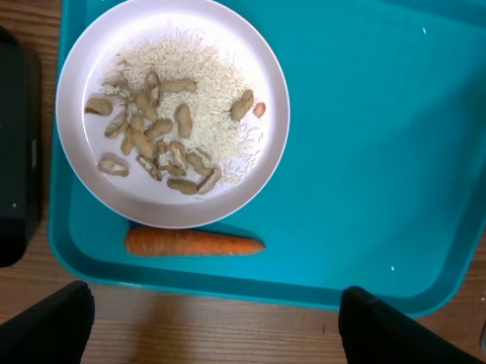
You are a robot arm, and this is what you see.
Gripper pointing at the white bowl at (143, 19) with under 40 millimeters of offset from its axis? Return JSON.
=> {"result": false}
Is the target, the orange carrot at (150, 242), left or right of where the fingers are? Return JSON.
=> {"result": "left"}
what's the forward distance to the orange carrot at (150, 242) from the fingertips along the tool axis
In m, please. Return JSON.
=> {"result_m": 0.163}
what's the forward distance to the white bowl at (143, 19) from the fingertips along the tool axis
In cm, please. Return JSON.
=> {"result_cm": 21.1}
